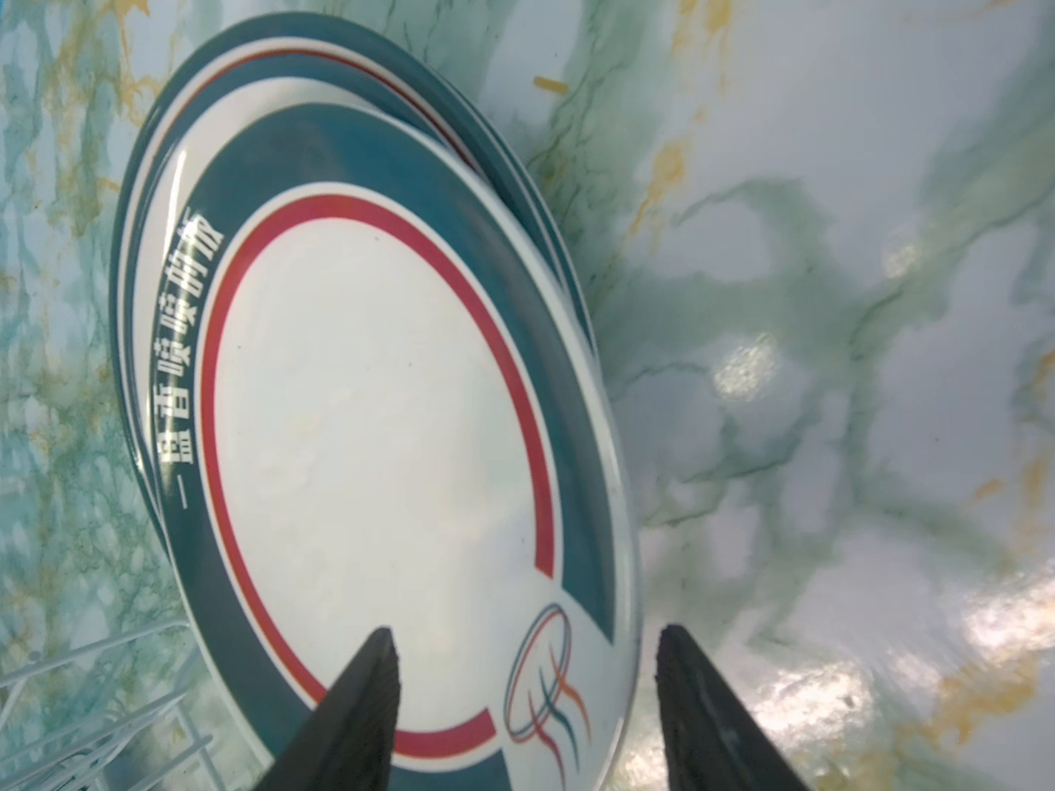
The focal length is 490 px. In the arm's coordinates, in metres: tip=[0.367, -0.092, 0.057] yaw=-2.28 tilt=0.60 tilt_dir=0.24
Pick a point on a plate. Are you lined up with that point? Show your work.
Plate: at (389, 473)
Where the gripper would land if it went straight down: (545, 618)
Error right in the image ≈ -0.059 m
Error up in the image ≈ 0.015 m
Image right, in the arm's axes = (cos(yaw), sin(yaw)) = (cos(-2.28), sin(-2.28)) = (-0.651, -0.759)
Image up, in the arm's axes = (-sin(yaw), cos(yaw)) = (0.759, -0.651)
Move = error right × image right + error up × image up = -0.059 × (-0.651, -0.759) + 0.015 × (0.759, -0.651) = (0.050, 0.035) m
Goal = tip + move = (0.367, -0.092) + (0.050, 0.035) = (0.417, -0.057) m
Distance to move = √(0.050² + 0.035²) = 0.061 m
Lined up (within 0.02 m)? 0.061 ≥ 0.02, so no
